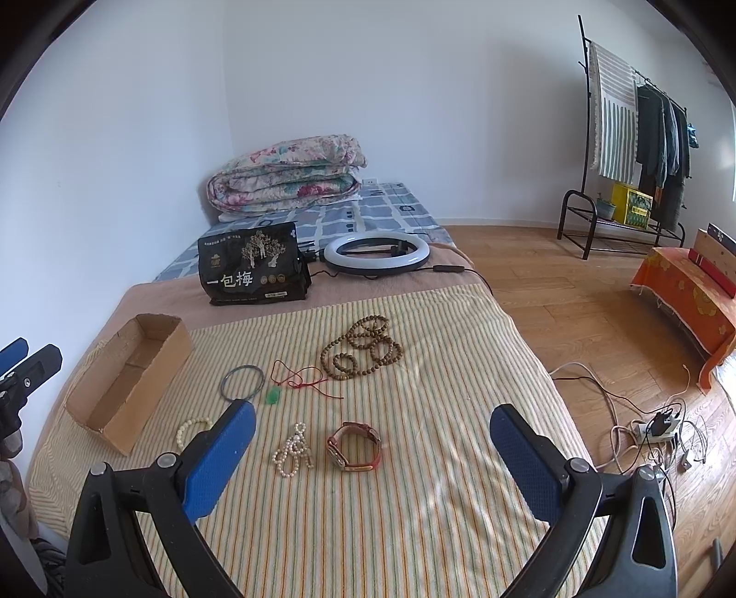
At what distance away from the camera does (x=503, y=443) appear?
8.9cm

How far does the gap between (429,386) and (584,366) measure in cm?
75.4

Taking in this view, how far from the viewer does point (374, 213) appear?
41.56 inches

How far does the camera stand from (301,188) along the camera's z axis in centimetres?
116.2

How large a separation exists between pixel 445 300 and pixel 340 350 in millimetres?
219

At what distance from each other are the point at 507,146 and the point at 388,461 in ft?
6.401

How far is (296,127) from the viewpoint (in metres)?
1.353

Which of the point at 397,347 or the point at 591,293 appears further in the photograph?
the point at 591,293

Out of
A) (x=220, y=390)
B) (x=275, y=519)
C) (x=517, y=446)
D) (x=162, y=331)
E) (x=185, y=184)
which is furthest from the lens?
(x=185, y=184)

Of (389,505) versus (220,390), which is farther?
(220,390)

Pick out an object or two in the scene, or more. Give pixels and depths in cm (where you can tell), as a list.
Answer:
- coiled brown bead string (363, 349)
- cream bead bracelet (192, 429)
- pearl strand (291, 453)
- black snack bag (252, 270): 53.2 cm
- leather-strapped watch (354, 446): 30.0 cm
- ring light (376, 253)

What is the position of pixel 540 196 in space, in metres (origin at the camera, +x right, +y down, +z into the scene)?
(1.236, -0.895, 1.644)

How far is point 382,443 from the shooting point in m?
0.301

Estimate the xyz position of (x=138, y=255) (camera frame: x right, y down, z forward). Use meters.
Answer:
(-0.784, -0.217, 0.700)

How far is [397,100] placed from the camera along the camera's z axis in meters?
1.292

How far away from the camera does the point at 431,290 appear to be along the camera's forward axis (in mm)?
547

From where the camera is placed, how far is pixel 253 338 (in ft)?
1.516

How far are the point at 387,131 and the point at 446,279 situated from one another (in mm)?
1328
